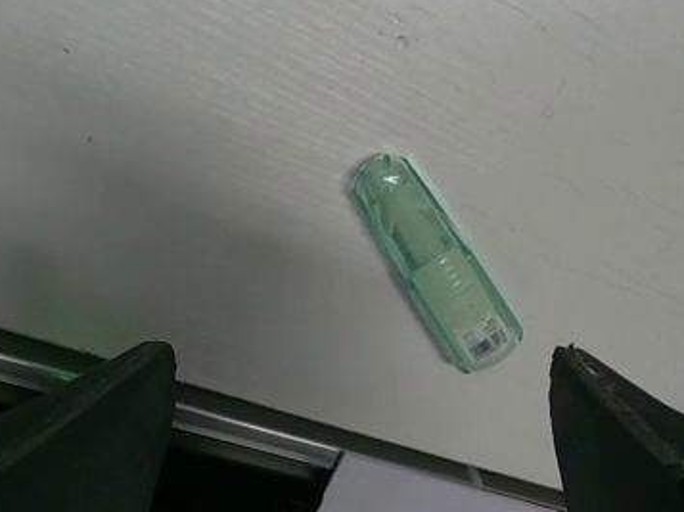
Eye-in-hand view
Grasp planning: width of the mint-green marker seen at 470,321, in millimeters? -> about 24 millimeters
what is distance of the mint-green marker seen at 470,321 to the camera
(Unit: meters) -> about 0.260 meters
